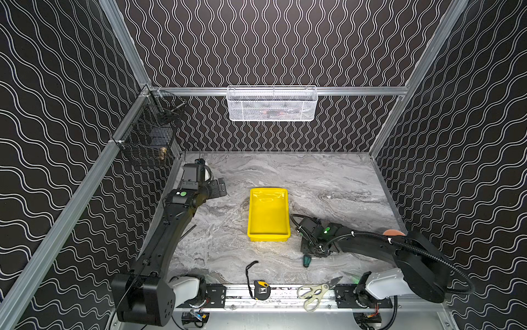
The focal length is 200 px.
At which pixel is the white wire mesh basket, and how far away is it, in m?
(280, 101), 0.612 m
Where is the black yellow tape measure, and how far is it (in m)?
(262, 289), 0.747 m
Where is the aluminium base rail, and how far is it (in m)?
(317, 296), 0.755 m
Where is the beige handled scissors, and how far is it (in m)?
(312, 294), 0.759 m
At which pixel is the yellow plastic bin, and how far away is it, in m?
(269, 217), 0.971 m
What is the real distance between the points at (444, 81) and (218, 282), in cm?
115.1
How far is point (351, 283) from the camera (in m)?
0.798
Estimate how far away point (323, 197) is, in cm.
103.9
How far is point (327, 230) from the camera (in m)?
0.640
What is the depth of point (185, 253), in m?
0.859
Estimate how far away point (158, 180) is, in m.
1.064
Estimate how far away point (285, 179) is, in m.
1.107
